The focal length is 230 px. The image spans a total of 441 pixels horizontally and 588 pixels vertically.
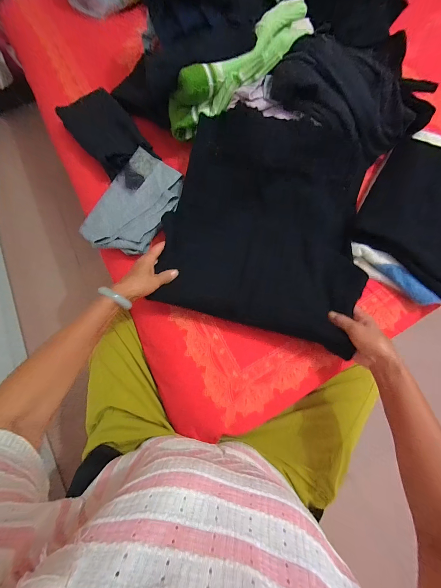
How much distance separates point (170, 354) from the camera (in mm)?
460

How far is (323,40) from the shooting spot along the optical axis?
48.2cm

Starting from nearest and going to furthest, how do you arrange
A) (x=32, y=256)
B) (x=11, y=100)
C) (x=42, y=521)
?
(x=42, y=521)
(x=32, y=256)
(x=11, y=100)

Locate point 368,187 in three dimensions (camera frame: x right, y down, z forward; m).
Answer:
(0.376, -0.269, 0.577)

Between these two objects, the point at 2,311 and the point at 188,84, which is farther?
the point at 2,311

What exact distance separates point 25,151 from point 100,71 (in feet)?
2.67

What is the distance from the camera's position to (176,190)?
0.56m

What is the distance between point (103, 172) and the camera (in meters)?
0.61

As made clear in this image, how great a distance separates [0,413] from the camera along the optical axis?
261mm

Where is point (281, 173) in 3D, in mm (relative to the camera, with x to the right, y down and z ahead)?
(141, -278, 527)

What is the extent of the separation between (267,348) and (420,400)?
238 mm

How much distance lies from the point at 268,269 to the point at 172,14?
0.64m

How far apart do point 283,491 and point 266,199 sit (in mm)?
526

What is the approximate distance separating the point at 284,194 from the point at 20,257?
1202 mm

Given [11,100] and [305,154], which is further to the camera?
[11,100]

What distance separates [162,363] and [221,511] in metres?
0.28

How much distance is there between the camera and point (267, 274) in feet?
1.59

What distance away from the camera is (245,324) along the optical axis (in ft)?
1.57

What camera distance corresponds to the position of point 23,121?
1.20 metres

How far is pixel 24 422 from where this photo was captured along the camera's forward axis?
283 mm

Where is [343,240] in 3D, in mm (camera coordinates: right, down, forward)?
(280, -122, 517)

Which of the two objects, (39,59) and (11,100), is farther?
(11,100)

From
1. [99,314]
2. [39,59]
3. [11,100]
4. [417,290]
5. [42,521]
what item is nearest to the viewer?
[42,521]
